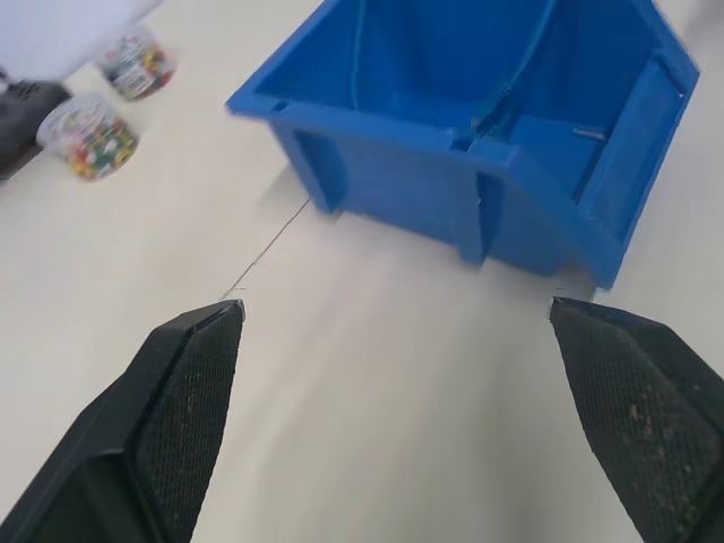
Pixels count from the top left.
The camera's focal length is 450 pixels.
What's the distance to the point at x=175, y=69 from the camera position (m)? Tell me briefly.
Relative to the camera, the point at x=175, y=69 sits at a depth of 0.442 m.

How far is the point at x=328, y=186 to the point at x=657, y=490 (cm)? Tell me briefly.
Taking depth into account, the point at x=328, y=186 and the point at x=657, y=490 are 21.8 cm apart.

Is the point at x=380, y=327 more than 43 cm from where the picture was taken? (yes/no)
no

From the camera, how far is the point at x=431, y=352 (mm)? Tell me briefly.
The point at x=431, y=352 lies at roughly 202 mm from the camera.

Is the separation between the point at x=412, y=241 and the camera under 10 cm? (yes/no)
no

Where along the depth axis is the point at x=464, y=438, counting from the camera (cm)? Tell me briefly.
In this image, the depth of the point at x=464, y=438 is roughly 17.6 cm.

